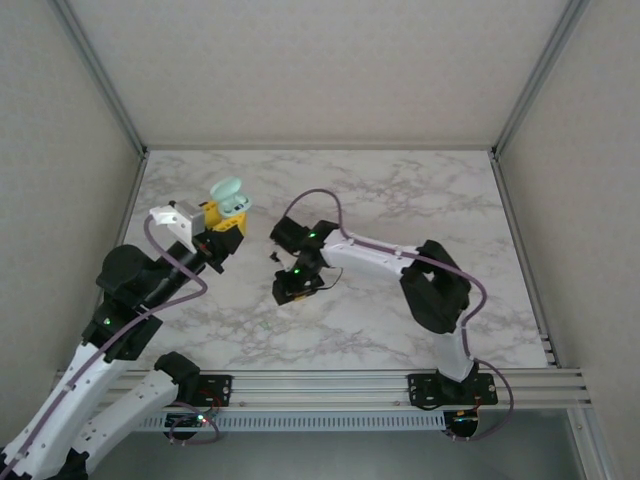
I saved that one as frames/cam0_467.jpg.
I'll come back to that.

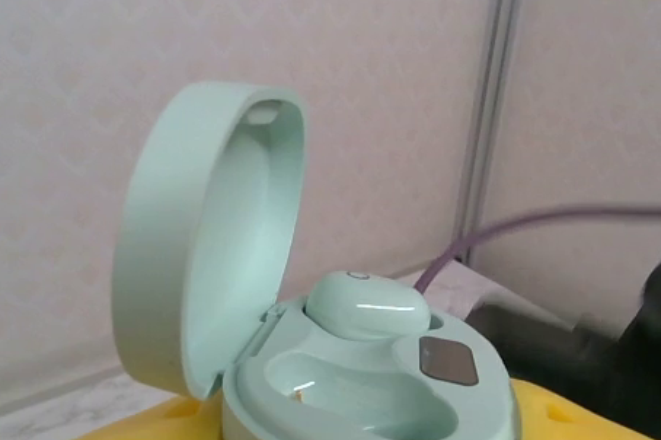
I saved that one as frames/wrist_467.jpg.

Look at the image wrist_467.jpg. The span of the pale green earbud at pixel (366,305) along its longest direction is 20 mm.
